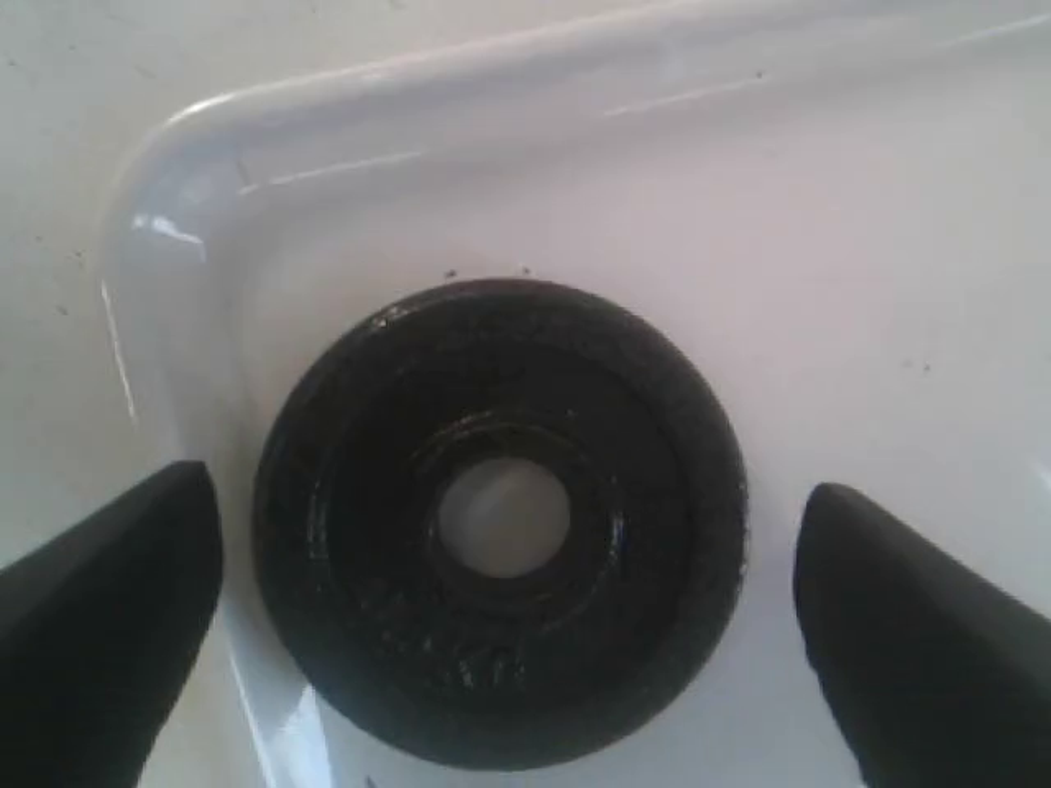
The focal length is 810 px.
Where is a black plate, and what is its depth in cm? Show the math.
Pixel: (501, 517)
Edges: (255, 525), (743, 525)
Size in the image = 743 - 255 = 488 px
Real size ≈ 8.3 cm
Distance = focal length × real size / size in the image = 810 × 8.3 / 488 = 13.8 cm
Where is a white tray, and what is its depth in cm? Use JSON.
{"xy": [413, 115], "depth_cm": 15.0}
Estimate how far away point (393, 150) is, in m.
0.150
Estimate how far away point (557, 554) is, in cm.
14.2
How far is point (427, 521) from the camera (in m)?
0.139
